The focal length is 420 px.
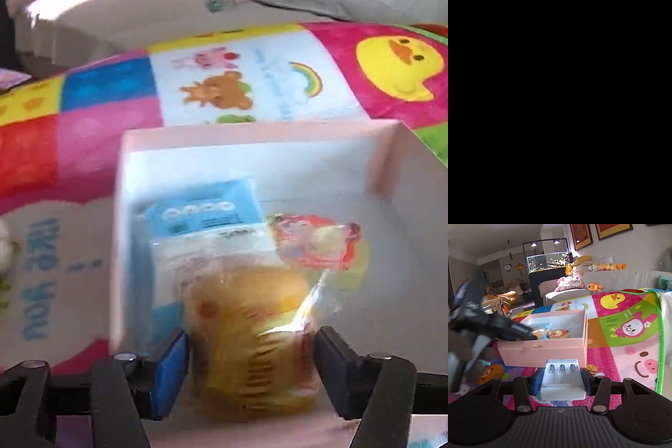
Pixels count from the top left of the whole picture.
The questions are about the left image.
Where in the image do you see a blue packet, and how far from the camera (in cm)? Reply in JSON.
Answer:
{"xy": [202, 209], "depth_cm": 24.0}

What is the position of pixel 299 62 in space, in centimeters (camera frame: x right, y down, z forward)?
(8.1, -17.8, 43.6)

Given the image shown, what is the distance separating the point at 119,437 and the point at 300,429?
0.071m

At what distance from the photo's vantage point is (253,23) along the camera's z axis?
1.097 m

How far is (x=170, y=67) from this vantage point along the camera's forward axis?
1.400 ft

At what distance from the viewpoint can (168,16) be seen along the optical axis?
115.3 cm

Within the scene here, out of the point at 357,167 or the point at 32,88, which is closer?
the point at 357,167

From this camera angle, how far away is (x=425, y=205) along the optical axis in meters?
0.261

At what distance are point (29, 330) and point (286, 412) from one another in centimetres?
16.6

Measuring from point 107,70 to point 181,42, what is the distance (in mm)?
106

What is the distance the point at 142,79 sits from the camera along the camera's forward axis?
411mm

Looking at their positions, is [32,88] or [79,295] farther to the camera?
[32,88]

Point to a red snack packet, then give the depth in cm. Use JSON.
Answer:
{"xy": [315, 240], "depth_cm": 24.5}

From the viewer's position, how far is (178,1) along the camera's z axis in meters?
1.247

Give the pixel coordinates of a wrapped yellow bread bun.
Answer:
(248,333)

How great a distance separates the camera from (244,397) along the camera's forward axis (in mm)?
120

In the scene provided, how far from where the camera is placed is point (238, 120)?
388 mm

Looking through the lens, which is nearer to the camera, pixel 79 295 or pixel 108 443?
pixel 108 443

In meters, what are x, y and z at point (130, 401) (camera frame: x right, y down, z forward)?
(-0.019, 0.036, 0.079)
